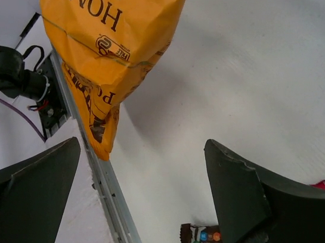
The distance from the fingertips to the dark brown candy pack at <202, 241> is 16.4 cm.
